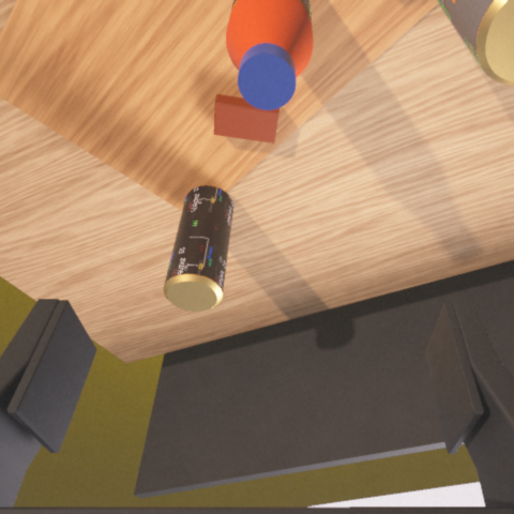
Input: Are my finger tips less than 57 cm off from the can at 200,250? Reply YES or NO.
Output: YES
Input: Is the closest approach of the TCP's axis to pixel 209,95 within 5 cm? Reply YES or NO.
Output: NO
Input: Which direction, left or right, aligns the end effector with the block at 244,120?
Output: left
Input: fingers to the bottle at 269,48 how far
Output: ~16 cm
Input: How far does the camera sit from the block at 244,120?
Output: ~40 cm
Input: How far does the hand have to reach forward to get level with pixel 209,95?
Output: ~32 cm
